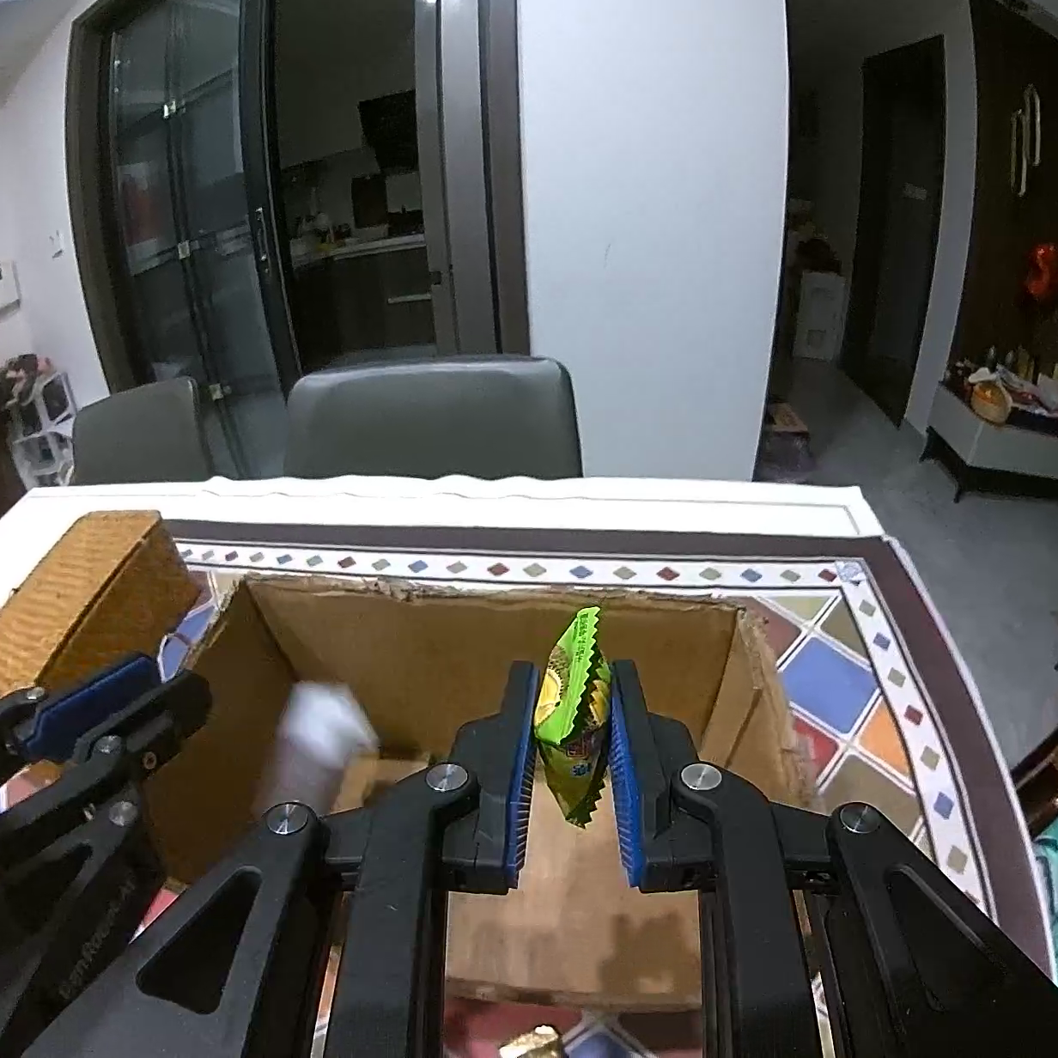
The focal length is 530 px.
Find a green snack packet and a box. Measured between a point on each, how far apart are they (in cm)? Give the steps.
Green snack packet: at (572, 714), depth ~ 9.9 cm
Box: at (477, 654), depth ~ 22.9 cm
Offset in the image plane ~ 4.6 cm
Depth offset = 22.9 - 9.9 = 13.0 cm
Total distance = sqrt(offset in the image plane**2 + depth offset**2) = sqrt(4.6**2 + 13.0**2) = 13.8 cm
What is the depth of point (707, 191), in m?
0.972
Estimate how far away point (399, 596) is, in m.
0.213
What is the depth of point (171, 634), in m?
0.382
